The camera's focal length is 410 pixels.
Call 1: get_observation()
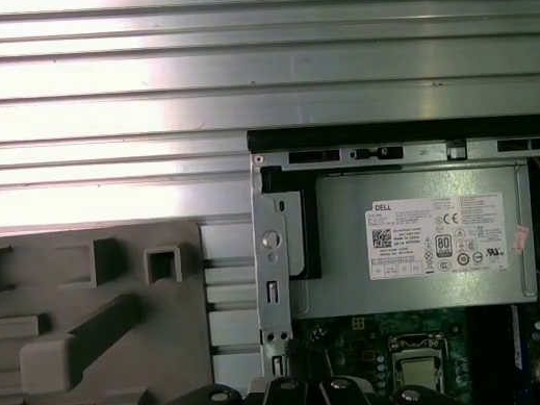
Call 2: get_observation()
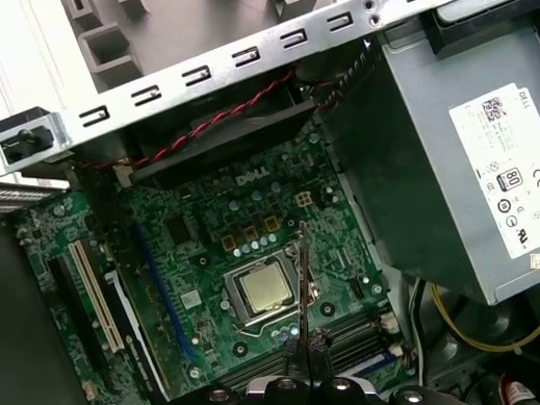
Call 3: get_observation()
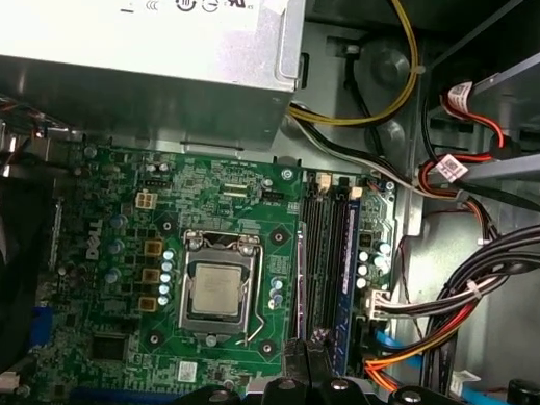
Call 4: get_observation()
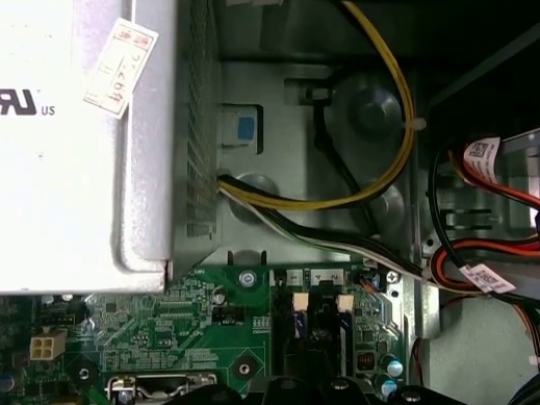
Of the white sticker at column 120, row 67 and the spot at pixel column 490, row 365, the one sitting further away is the spot at pixel column 490, row 365.
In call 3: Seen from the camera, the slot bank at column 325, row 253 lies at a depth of 11 inches.
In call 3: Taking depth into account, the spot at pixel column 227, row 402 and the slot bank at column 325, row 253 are 7 inches apart.
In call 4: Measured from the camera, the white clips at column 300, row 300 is 8 inches away.
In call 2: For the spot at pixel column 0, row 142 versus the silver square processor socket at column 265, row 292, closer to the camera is the spot at pixel column 0, row 142.
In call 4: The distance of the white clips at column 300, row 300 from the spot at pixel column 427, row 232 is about 3 inches.
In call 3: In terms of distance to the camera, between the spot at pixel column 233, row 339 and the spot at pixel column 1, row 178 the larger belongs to the spot at pixel column 233, row 339.
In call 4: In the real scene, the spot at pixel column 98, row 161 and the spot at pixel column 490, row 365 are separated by 10 inches, point to point.
